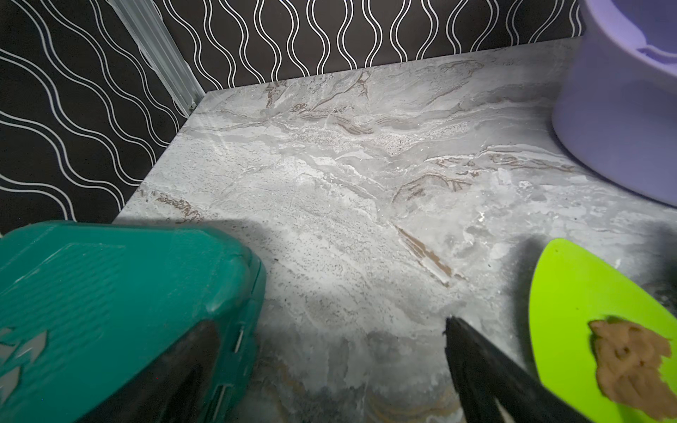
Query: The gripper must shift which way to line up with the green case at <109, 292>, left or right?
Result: Left.
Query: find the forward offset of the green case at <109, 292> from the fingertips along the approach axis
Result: Roughly 2.7 centimetres.
